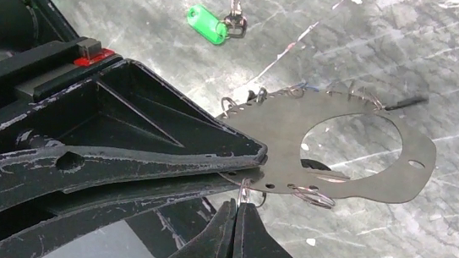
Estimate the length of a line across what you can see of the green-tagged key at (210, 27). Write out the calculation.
True size ≈ 5.0 cm
Edge pixels: (188, 9), (225, 39)
Size in pixels = √((225 − 188)² + (39 − 9)²) = 48 px
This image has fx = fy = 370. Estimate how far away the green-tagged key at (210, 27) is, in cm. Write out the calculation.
Distance = focal length × true size / size in pixels = 370 × 5.0 / 48 = 38.5 cm
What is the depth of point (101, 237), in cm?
50.7
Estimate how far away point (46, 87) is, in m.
0.143
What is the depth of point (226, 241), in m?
0.099
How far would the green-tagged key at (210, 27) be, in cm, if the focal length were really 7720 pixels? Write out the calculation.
Distance = focal length × true size / size in pixels = 7720 × 5.0 / 48 = 804.2 cm
